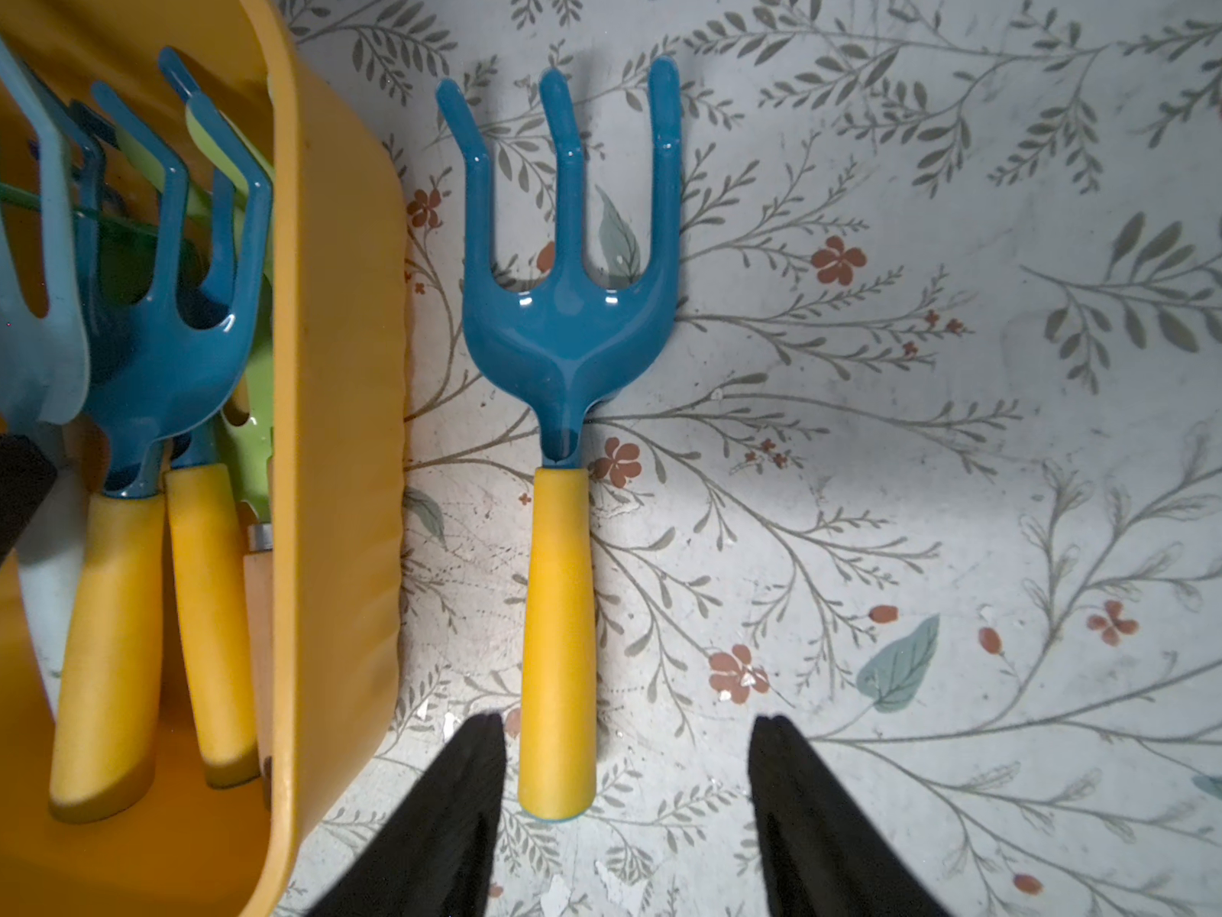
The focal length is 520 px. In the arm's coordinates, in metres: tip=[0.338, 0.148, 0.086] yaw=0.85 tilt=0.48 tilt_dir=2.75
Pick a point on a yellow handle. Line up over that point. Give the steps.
Yellow handle: at (560, 654)
Going straight down, the gripper lands at: (676, 608)
Offset right in the picture: about -0.035 m
Offset up in the picture: about -0.011 m
Picture right, in the arm's axes = (cos(yaw), sin(yaw)) = (cos(0.85), sin(0.85)) = (0.660, 0.751)
Picture up, in the arm's axes = (-sin(yaw), cos(yaw)) = (-0.751, 0.660)
Move = offset right * picture right + offset up * picture up = -0.035 * (0.660, 0.751) + (-0.011) * (-0.751, 0.660) = (-0.015, -0.034) m
New position = tip + move = (0.338, 0.148) + (-0.015, -0.034) = (0.323, 0.114) m
Distance to move = sqrt((-0.015)^2 + (-0.034)^2) = 0.037 m
Lined up already (within 0.02 m)? 0.037 >= 0.02, so no
